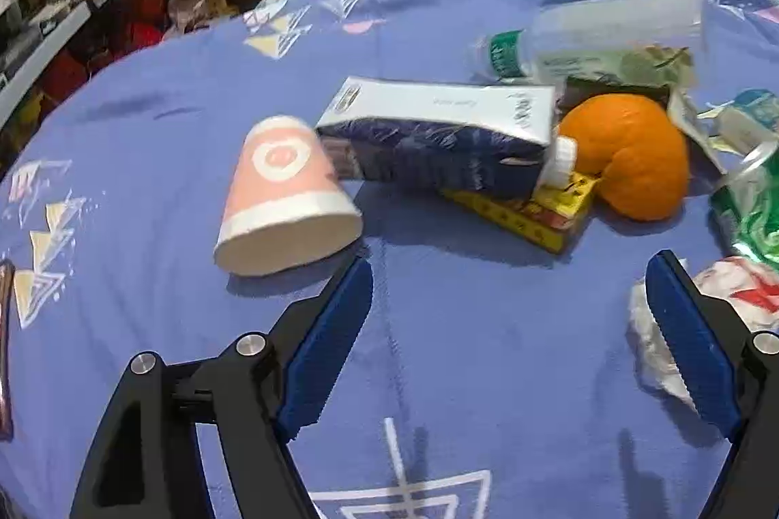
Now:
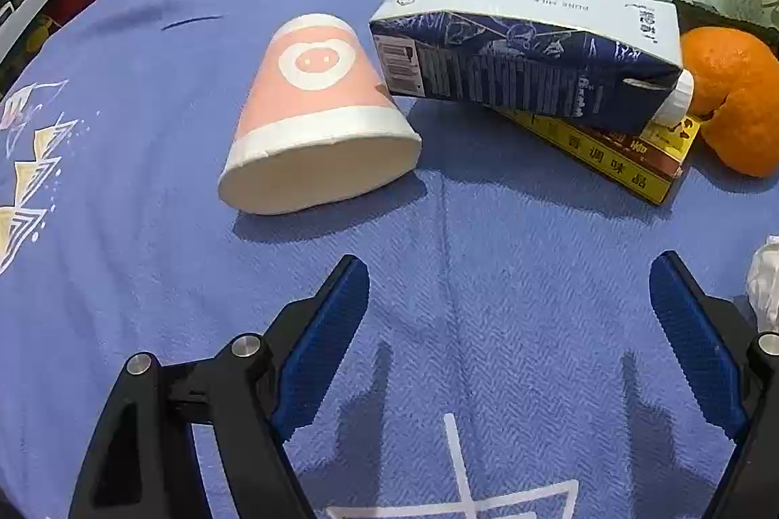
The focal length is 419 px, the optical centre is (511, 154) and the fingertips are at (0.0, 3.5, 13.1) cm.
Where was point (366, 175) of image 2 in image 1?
[324, 244]
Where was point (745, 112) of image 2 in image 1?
[631, 167]
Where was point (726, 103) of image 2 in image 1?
[612, 162]
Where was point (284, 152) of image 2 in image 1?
[261, 229]
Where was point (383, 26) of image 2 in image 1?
[325, 131]
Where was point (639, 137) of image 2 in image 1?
[533, 200]
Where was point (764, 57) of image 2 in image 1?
[648, 116]
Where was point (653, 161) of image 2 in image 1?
[546, 218]
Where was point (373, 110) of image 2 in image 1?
[324, 195]
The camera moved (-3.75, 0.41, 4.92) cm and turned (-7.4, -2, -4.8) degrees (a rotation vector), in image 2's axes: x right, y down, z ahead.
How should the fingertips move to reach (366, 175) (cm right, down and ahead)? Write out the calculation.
Match in image 1: (324, 244)
Lens distortion: too large to triangulate
Depth by eye ≈ 17.0 cm
Right of the camera ≈ -6.2 cm
Down from the camera ≈ 0.9 cm
From the fingertips = (right, down, depth) - fingertips = (-6.2, 0.9, 17.0) - (0.0, 3.5, 13.1) = (-6.2, -2.6, 3.9) cm
Would the fingertips close on that exact spot? no
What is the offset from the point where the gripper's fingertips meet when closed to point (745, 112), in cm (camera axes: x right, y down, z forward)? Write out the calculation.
Match in image 1: (631, 167)
Lens distortion: too large to triangulate
Depth by eye ≈ 17.9 cm
Right of the camera ≈ 11.3 cm
Down from the camera ≈ -2.0 cm
From the fingertips = (right, down, depth) - fingertips = (11.3, -2.0, 17.9) - (0.0, 3.5, 13.1) = (11.3, -5.5, 4.8) cm
Would the fingertips close on that exact spot? no
